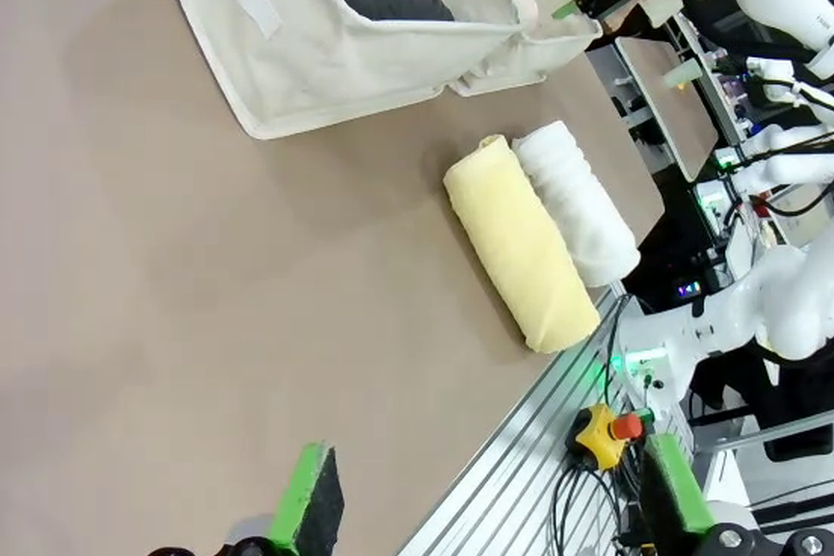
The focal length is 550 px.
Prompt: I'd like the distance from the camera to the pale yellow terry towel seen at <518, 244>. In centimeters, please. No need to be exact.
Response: 52 cm

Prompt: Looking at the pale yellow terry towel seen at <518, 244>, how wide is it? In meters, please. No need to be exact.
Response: 0.08 m

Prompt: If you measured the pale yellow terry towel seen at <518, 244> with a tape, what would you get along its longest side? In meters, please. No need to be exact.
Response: 0.21 m

